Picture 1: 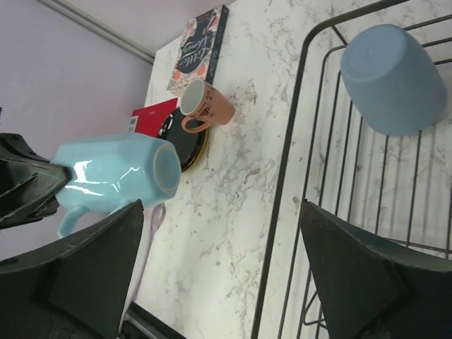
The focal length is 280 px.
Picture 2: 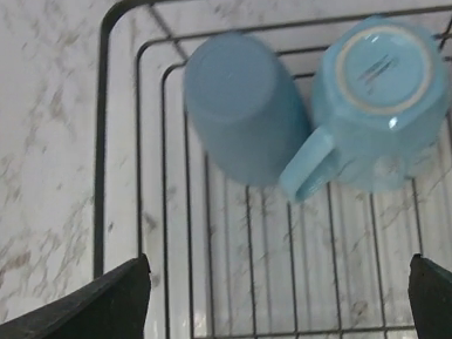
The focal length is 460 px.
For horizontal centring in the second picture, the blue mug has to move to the left.
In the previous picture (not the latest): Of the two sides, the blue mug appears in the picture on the right.
